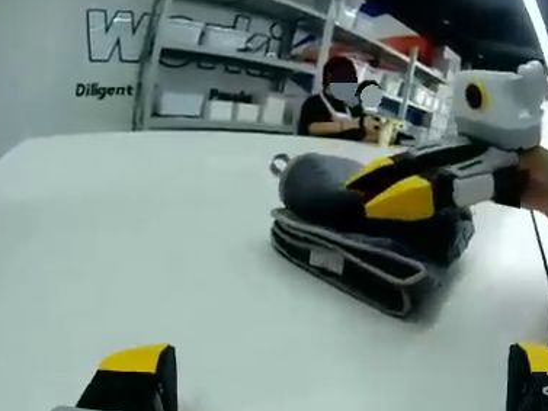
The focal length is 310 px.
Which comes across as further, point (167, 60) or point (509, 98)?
point (167, 60)

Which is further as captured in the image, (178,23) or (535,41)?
(535,41)

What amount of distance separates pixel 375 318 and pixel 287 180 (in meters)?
0.142

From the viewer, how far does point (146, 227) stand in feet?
1.020

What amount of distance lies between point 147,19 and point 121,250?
8.831ft

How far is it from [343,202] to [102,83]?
264.1 centimetres

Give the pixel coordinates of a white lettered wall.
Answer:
(60,41)

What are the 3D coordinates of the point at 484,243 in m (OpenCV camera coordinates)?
(0.306, 0.055, 0.374)

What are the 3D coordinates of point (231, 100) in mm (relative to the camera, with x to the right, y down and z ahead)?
(-445, -1020, 2918)

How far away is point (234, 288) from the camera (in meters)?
0.231

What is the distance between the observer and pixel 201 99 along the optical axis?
2.482 metres

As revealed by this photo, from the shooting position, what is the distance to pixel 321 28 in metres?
2.722

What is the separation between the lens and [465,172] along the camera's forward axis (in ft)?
0.639

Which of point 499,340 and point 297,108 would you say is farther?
point 297,108

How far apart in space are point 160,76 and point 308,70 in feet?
4.370

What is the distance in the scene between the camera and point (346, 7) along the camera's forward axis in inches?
100.48

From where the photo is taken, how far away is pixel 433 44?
14.050ft

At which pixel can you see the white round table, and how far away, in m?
(87, 260), 0.234 m

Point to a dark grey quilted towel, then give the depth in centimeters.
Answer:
(356, 241), 21.8 centimeters

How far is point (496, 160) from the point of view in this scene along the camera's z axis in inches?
7.70
